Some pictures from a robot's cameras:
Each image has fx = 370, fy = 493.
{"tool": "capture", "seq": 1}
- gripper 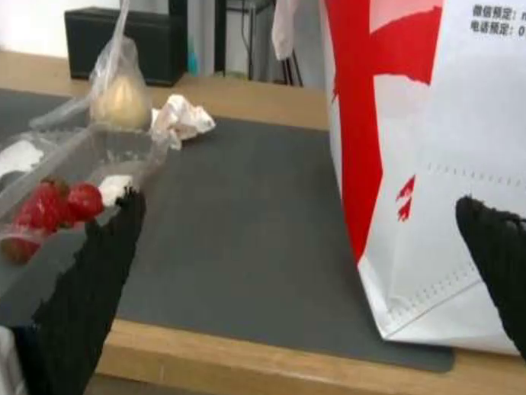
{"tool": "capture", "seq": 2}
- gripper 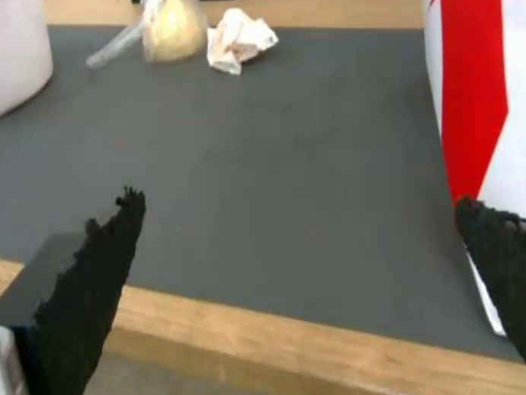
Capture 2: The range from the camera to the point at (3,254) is ten inches.
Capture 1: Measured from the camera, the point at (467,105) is eight inches away.
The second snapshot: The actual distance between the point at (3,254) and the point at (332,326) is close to nine inches.
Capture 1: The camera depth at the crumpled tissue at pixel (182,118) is twenty inches.
